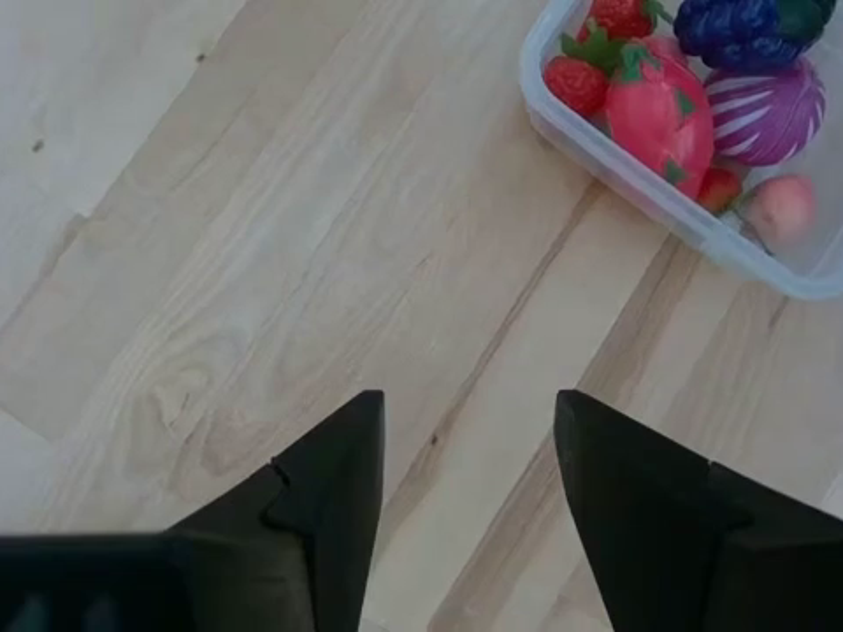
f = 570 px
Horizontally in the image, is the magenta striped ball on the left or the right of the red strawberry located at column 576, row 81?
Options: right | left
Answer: right
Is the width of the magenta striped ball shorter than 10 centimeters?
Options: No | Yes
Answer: Yes
